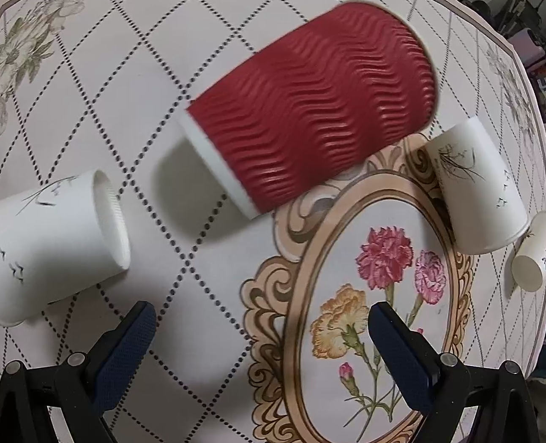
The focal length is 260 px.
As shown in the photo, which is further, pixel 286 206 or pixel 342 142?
pixel 286 206

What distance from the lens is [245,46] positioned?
15.3cm

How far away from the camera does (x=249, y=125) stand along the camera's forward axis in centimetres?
8.9

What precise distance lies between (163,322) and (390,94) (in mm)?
169

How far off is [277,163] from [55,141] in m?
0.156

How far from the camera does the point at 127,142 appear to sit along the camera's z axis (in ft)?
0.450

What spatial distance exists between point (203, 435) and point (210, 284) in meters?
0.125

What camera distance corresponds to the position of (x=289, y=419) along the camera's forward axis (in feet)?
0.507

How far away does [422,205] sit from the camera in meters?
0.179

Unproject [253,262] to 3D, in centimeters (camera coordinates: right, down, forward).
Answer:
(-1.2, 2.4, 15.2)

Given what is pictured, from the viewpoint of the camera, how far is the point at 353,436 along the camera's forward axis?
0.166 m

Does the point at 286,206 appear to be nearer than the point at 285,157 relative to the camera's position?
No

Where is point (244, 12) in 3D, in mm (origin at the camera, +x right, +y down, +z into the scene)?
(-20, -163, 153)

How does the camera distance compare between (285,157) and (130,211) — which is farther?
(130,211)

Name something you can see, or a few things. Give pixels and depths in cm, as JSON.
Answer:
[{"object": "white paper cup", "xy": [44, 247], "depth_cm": 7.7}, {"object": "red ribbed paper cup", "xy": [315, 120], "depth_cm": 9.1}, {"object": "flowered tablecloth", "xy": [196, 281], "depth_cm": 14.5}]

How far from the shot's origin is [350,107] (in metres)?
0.091

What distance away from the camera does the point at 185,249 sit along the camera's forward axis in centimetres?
14.4

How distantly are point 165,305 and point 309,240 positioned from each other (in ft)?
0.316
